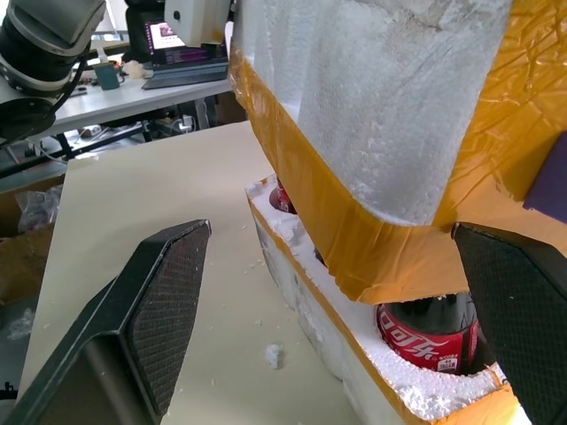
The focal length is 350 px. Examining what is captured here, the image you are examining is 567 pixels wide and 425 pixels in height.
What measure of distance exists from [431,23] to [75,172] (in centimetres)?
72.2

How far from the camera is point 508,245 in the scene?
0.076 meters

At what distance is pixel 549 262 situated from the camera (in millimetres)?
68

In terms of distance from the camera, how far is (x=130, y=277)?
0.218 ft

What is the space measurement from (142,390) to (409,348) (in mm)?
154

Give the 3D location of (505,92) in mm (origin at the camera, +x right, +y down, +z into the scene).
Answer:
(48, -26, 76)

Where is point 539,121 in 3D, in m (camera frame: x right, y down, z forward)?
(0.061, -0.022, 0.083)

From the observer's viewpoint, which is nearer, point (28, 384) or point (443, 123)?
point (443, 123)

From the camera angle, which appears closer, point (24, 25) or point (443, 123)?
point (443, 123)

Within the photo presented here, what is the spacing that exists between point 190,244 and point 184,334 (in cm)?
2.1

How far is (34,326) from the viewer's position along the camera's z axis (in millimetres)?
347

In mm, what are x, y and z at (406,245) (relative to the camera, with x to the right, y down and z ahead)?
(35, 9, 98)

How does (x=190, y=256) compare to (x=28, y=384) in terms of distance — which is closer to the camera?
(x=190, y=256)

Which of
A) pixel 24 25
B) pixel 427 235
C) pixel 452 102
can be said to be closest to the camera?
pixel 452 102

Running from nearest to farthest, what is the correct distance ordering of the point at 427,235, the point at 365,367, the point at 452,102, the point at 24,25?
the point at 452,102, the point at 427,235, the point at 365,367, the point at 24,25

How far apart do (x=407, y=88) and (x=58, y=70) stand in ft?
1.134

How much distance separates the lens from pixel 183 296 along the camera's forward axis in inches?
3.16

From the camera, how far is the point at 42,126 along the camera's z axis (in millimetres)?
375

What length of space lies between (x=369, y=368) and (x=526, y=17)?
0.168 metres

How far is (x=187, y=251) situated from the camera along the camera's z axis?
8.4 cm

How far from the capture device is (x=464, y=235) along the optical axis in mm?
87

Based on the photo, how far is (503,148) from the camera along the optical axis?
86 millimetres
